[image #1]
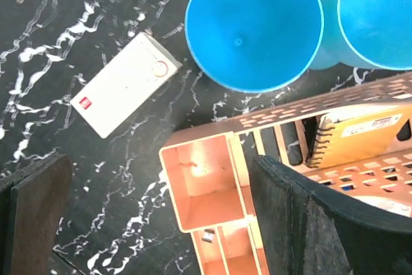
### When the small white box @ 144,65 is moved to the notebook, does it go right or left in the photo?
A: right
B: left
A: right

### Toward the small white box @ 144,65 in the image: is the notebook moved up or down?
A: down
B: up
B: up

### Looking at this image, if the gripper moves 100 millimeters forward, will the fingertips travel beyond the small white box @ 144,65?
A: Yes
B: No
B: No

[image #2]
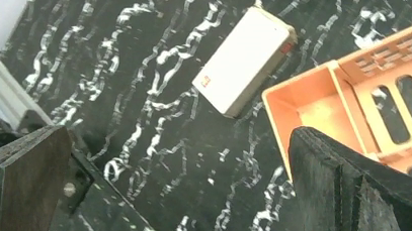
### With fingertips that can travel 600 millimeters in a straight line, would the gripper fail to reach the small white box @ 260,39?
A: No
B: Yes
A: No

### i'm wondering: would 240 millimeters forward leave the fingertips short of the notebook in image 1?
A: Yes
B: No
B: No

